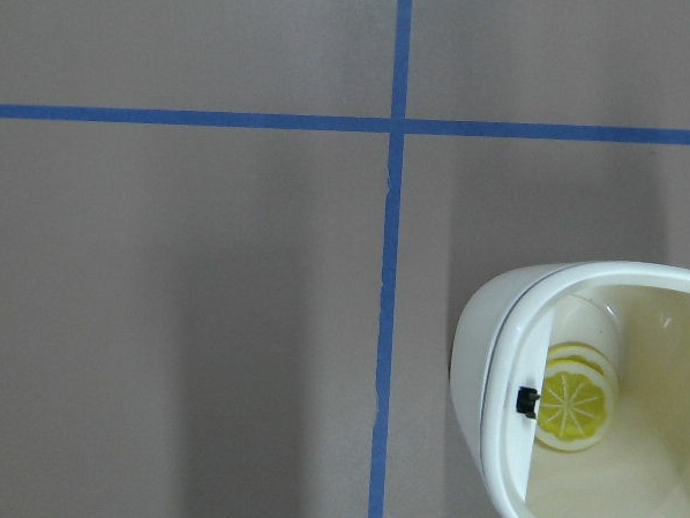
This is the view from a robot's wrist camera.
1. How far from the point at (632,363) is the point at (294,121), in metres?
~0.279 metres
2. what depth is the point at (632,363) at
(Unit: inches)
~14.0 inches
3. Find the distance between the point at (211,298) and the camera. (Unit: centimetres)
~37.2 centimetres
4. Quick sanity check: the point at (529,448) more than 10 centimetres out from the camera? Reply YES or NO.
YES
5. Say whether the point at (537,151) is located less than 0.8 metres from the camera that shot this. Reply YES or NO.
YES
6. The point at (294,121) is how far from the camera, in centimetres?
~37.0 centimetres
